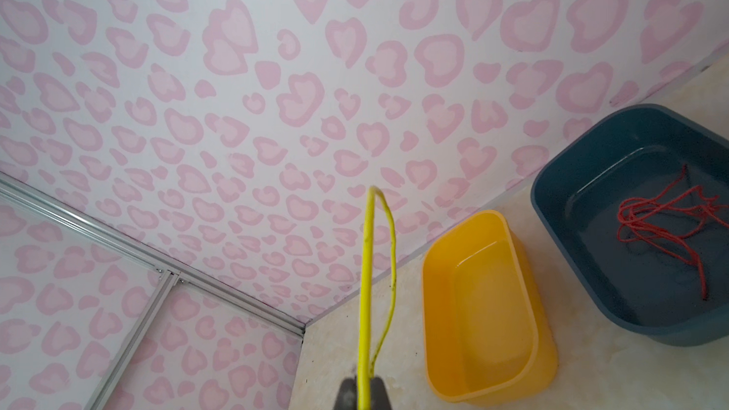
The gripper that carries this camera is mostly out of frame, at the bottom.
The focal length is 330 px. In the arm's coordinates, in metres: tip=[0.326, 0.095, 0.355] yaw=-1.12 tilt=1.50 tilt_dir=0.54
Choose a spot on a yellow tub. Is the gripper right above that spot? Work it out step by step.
Yellow tub: at (491, 353)
Spot straight below the gripper: below the image
Error right in the image ≈ -0.128 m
Error up in the image ≈ 0.221 m
Image right, in the arm's axes = (cos(yaw), sin(yaw)) = (cos(-1.12), sin(-1.12)) = (0.436, -0.900)
Image up, in the arm's axes = (-sin(yaw), cos(yaw)) = (0.900, 0.436)
Move = error right × image right + error up × image up = -0.128 × (0.436, -0.900) + 0.221 × (0.900, 0.436) = (0.143, 0.212) m
New position = tip + move = (0.326, 0.095) + (0.143, 0.212) = (0.469, 0.307) m
Distance to move = √(0.143² + 0.212²) = 0.256 m
Lined up (within 0.02 m)? 0.256 ≥ 0.02, so no
